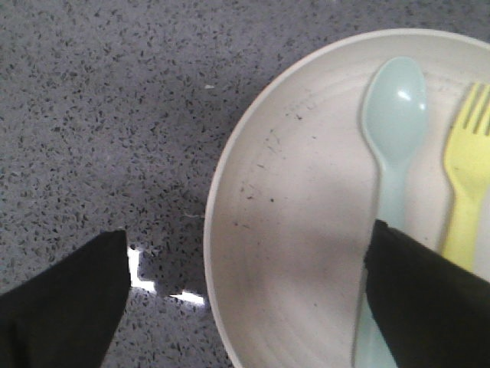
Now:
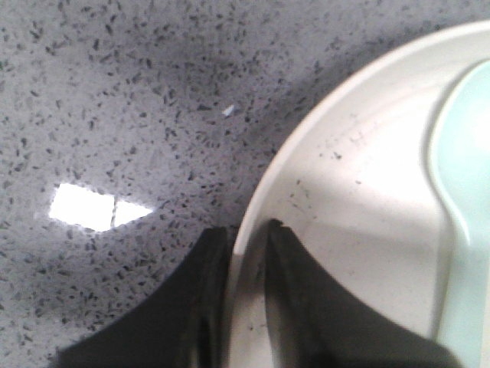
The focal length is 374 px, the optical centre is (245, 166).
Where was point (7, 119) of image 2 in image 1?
[90, 101]
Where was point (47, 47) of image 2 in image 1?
[113, 58]
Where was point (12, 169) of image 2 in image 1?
[93, 131]
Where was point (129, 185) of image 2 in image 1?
[164, 137]
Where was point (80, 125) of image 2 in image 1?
[133, 102]
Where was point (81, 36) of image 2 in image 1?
[133, 50]
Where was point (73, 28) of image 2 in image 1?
[128, 46]
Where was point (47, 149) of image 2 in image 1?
[114, 118]
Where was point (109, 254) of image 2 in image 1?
[153, 181]
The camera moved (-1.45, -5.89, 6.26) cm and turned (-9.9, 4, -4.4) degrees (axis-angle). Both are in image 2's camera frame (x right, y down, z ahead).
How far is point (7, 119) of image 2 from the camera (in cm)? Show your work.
Match in image 1: (90, 101)
Lens distortion: small
Without the rotation = (90, 101) rotated by (9.9, -4, 4.4) degrees = (58, 14)
Parallax in y = 14 - 119 = -105 px
Pixels from centre = 14 - 166 = -152 px
Depth = (focal length · move down - pixels from centre · move ahead) / parallax = (374 · (-5.89) - (-152) · 6.26) / (-105) = (-2202.86 - (-951.52)) / (-105) = -1251.34 / (-105) = 11.9 cm
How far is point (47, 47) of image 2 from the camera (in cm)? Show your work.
Match in image 1: (113, 58)
Lens distortion: small
Without the rotation = (113, 58) rotated by (9.9, -4, 4.4) degrees = (84, -33)
Parallax in y = -33 - 47 = -80 px
Pixels from centre = -33 - 166 = -199 px
Depth = (focal length · move down - pixels from centre · move ahead) / parallax = (374 · (-5.89) - (-199) · 6.26) / (-80) = (-2202.86 - (-1245.74)) / (-80) = -957.12 / (-80) = 12.0 cm
